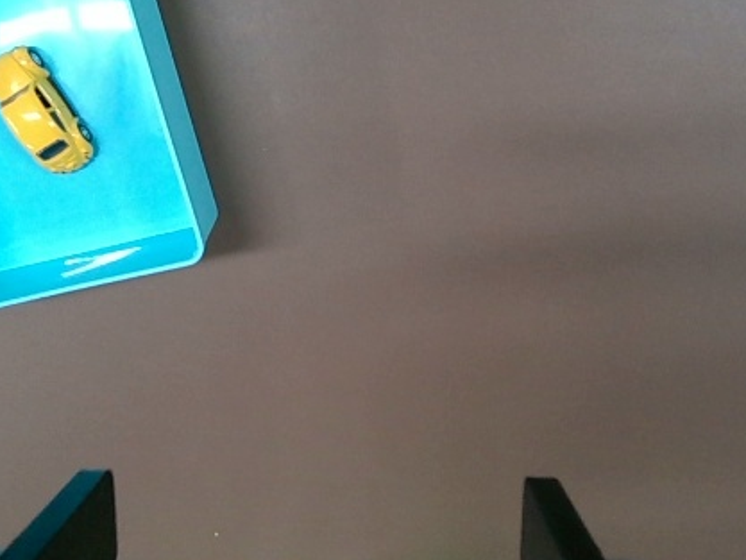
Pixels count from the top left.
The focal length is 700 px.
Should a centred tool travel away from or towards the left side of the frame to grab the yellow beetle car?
towards
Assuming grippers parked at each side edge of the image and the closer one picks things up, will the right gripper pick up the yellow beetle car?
no
